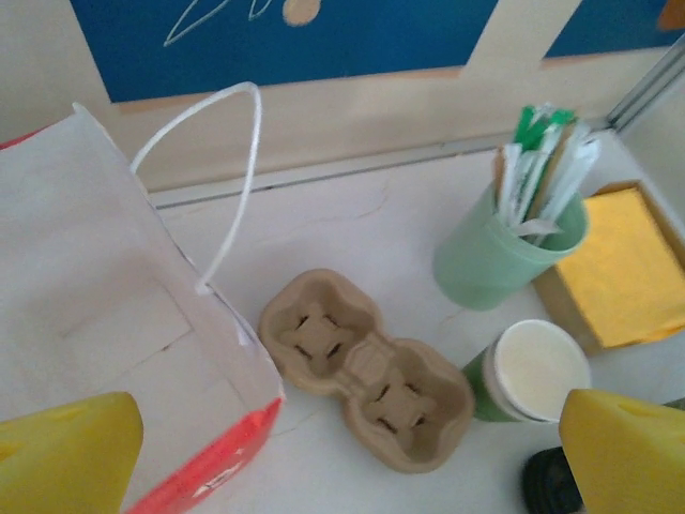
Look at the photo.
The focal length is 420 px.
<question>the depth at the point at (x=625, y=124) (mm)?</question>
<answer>754 mm.</answer>
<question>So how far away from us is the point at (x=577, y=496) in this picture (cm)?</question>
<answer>41.4 cm.</answer>
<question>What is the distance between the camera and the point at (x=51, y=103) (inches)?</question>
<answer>15.4 in.</answer>
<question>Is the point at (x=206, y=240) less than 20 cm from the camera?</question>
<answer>No.</answer>
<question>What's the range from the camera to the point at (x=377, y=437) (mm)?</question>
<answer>362 mm.</answer>
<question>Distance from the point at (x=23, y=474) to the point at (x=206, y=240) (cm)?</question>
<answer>45.8 cm.</answer>
